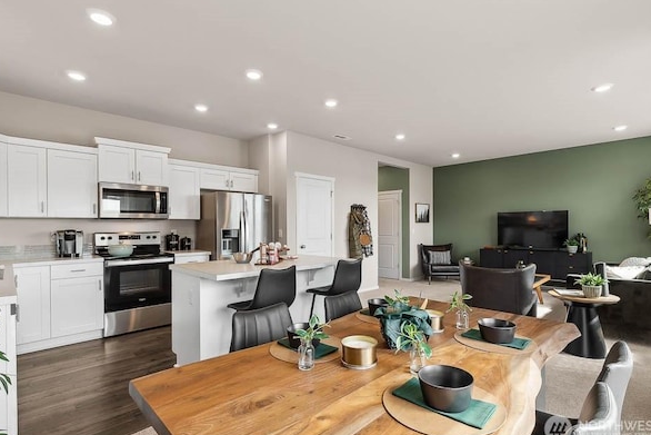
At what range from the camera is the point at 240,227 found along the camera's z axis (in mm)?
4983

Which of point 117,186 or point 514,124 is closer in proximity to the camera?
point 117,186

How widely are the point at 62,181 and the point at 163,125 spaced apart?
159 cm

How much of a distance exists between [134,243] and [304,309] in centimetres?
258

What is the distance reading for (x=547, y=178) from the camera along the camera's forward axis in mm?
7063

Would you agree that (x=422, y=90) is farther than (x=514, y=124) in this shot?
No

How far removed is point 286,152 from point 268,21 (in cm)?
283

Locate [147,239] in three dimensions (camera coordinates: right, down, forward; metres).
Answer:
(-2.41, 0.30, 4.71)

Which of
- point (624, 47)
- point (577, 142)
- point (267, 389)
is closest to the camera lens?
point (267, 389)

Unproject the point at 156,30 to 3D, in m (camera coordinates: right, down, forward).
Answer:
(-1.28, -1.41, 2.67)

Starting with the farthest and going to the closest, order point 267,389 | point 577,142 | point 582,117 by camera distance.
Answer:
point 577,142 > point 582,117 > point 267,389

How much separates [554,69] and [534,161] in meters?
4.42

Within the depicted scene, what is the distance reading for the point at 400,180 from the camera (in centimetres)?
838

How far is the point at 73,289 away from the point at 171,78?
8.23 ft

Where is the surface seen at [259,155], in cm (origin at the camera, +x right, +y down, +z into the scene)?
(-109, -102, 577)

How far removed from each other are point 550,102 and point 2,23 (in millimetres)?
5362

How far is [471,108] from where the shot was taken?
14.6 ft

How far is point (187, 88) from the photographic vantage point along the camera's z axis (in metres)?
3.77

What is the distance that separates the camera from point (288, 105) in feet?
14.0

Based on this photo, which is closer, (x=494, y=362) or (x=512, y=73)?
(x=494, y=362)

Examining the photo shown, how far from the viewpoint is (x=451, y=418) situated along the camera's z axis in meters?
0.92

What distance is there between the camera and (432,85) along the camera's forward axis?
3724mm

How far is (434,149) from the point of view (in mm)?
6808
